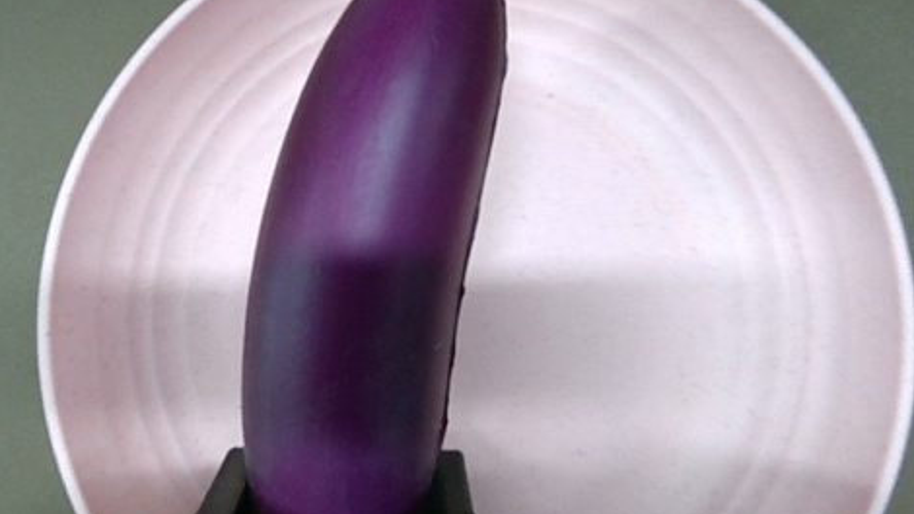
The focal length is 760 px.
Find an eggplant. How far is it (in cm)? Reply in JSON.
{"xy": [378, 180], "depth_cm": 11.8}
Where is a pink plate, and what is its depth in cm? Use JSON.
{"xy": [685, 372], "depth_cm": 18.5}
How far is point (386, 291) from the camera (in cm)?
11.9
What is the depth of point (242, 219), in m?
0.195
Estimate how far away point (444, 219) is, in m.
0.122
